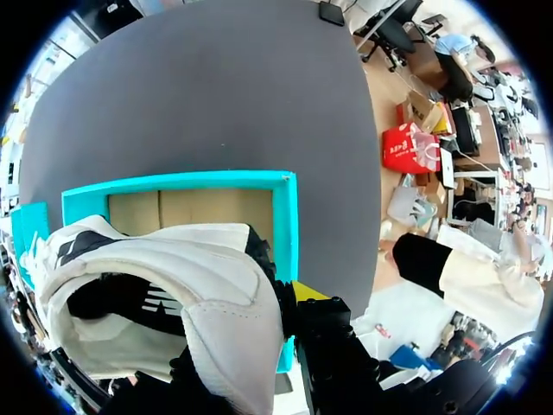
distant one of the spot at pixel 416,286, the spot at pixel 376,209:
the spot at pixel 416,286
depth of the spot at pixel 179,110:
28.1 centimeters
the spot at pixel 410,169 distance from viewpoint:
101.9 centimeters
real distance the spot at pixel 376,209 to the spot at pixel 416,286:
181.4 centimeters
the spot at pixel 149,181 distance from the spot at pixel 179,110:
21.1 centimeters
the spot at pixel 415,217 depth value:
101.3 centimeters
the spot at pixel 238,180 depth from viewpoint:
18.7 centimeters
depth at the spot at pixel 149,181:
16.1 centimeters
